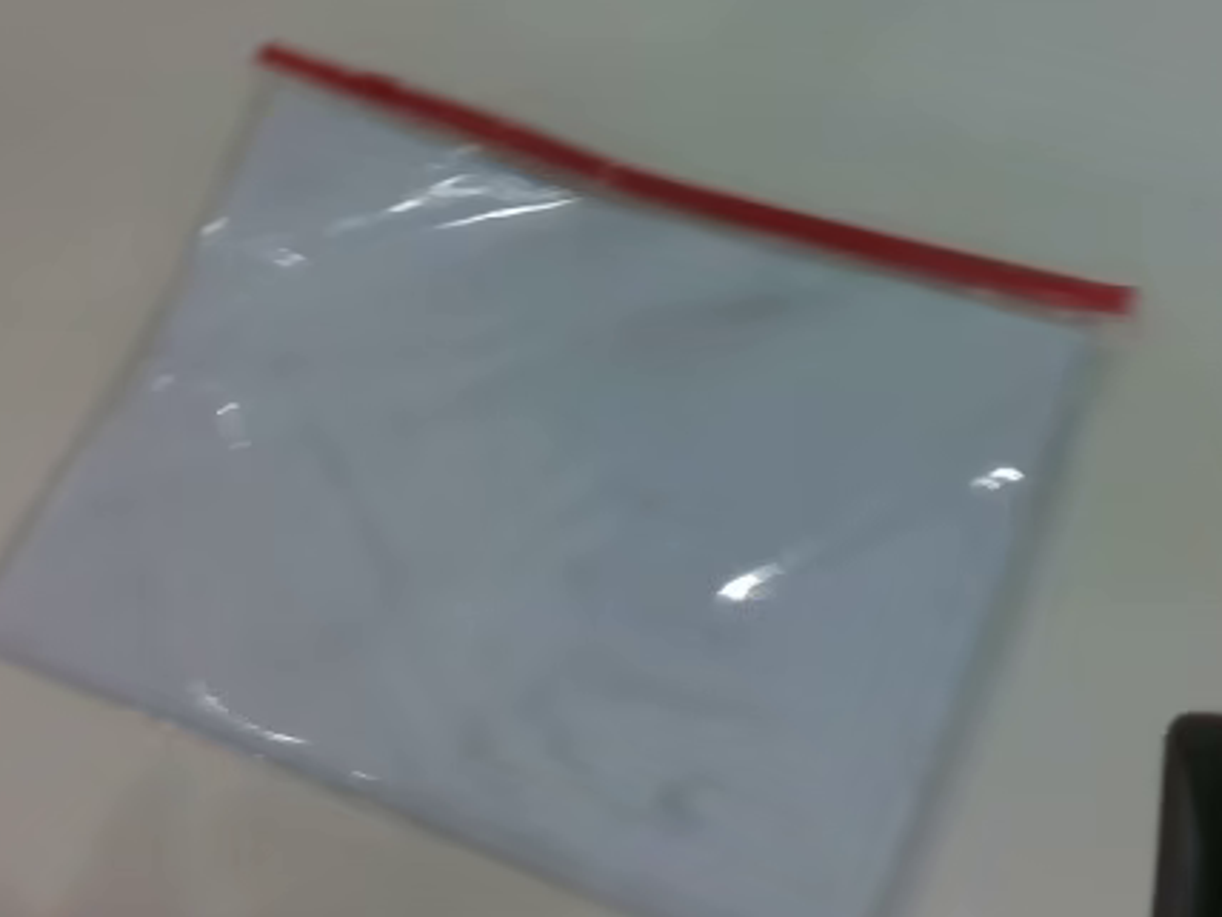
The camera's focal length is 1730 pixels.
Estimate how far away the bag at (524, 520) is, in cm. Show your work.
Actual span ≈ 23.2 cm
Opposite edges: (414, 817), (653, 175)
Apparent span = √((653 - 414)² + (817 - 175)²) = 685 px
Depth = focal length × actual span / apparent span = 1730 × 23.2 / 685 = 58.6 cm
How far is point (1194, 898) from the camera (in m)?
0.095
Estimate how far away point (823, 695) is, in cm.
50.6
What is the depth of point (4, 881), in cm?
51.3
